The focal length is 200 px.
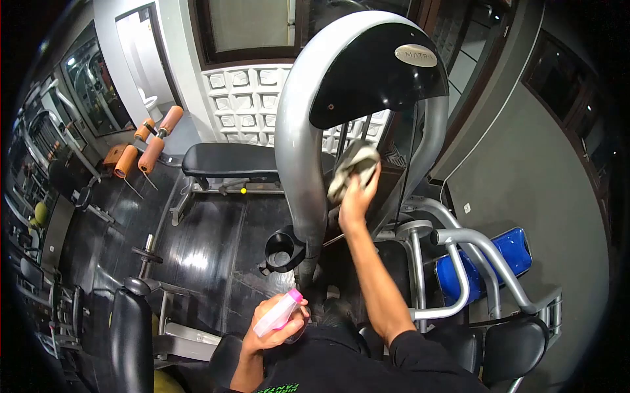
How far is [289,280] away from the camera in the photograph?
4.687 feet

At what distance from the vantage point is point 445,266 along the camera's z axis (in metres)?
1.010

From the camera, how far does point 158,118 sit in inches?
85.07

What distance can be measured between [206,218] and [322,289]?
1.166 metres

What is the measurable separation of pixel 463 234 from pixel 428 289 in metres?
0.883

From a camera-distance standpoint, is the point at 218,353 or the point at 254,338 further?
the point at 218,353

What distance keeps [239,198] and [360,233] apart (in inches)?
59.67

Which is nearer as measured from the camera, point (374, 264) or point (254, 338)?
point (254, 338)

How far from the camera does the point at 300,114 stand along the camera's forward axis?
0.304m

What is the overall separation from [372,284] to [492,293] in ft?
3.647

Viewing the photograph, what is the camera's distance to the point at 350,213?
0.366 meters

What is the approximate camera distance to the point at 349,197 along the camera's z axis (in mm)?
366

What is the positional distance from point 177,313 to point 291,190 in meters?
1.471

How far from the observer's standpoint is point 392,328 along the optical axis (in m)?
0.317

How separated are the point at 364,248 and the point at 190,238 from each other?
1.657 m

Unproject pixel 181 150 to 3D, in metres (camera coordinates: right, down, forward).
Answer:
(-1.415, -0.541, 1.746)

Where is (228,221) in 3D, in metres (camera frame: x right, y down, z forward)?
(-0.730, 0.169, 1.603)

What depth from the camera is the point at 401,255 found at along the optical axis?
1.530 meters

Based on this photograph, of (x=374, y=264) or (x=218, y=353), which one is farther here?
(x=218, y=353)

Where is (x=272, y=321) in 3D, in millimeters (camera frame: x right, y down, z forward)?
(-56, 160, 230)

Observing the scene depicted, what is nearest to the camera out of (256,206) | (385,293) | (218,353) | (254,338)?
(254,338)

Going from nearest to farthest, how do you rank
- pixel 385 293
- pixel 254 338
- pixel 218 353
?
pixel 254 338, pixel 385 293, pixel 218 353

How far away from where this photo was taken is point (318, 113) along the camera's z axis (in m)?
0.292
